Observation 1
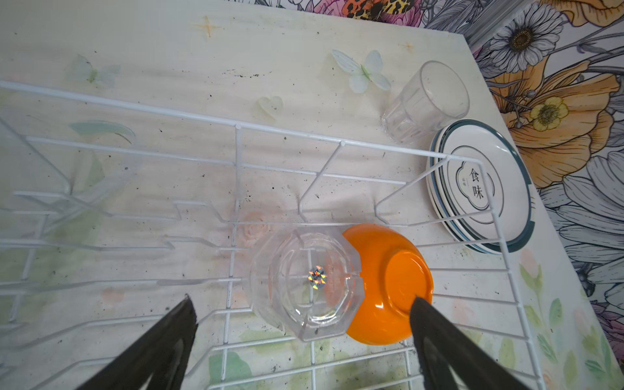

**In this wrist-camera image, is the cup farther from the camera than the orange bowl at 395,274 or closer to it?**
farther

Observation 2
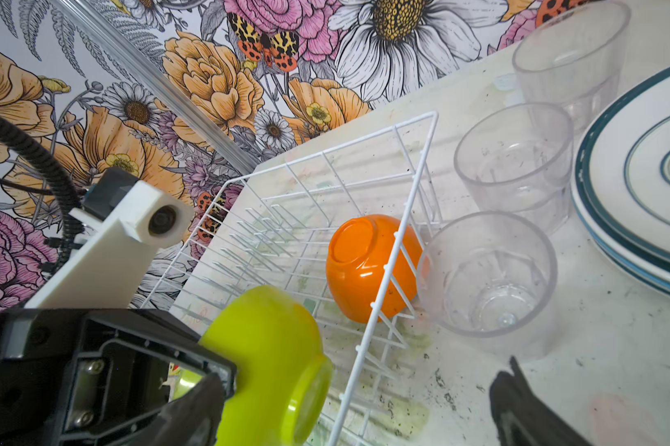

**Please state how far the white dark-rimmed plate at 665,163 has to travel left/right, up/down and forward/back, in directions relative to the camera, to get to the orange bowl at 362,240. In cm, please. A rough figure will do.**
left: 22 cm, down: 6 cm, forward: 7 cm

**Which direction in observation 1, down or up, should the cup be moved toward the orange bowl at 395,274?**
down

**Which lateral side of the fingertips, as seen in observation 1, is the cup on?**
right

